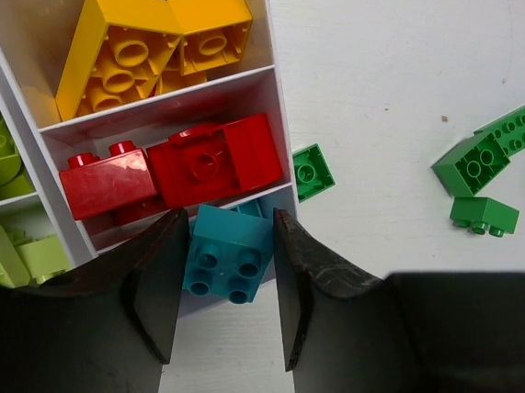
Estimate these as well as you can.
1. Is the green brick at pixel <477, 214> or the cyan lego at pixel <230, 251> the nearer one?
the cyan lego
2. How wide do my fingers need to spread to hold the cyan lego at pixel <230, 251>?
1.2 inches
